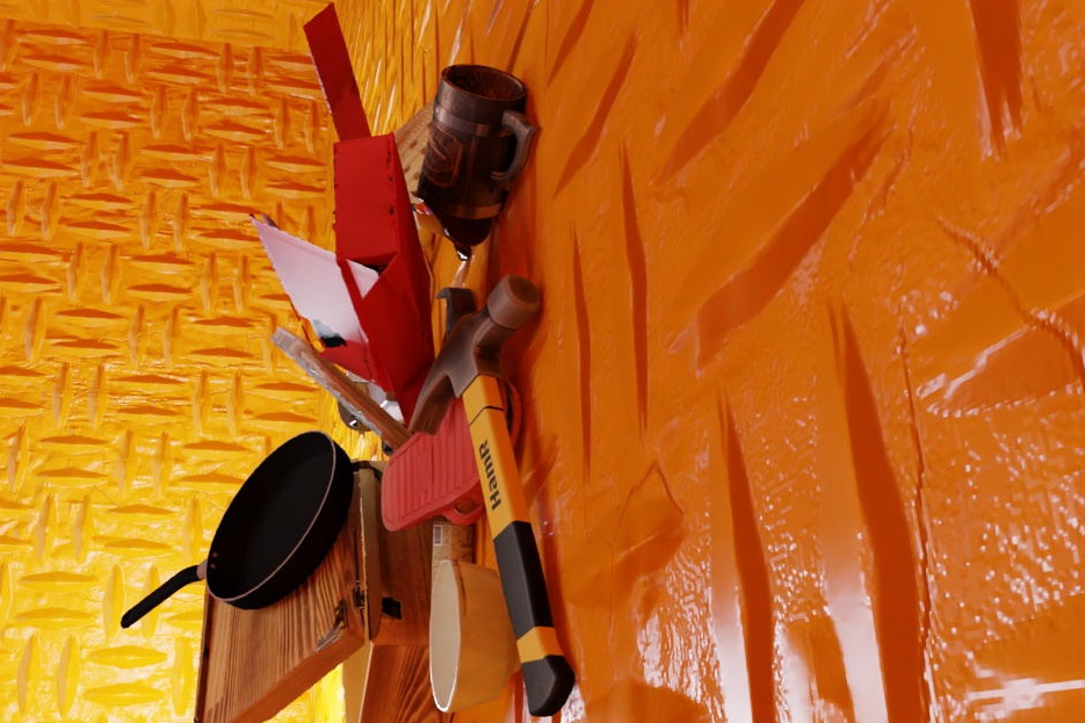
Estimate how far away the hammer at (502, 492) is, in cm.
78.4
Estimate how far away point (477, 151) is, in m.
0.867
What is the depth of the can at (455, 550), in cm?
100.1
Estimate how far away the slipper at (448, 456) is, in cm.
94.7
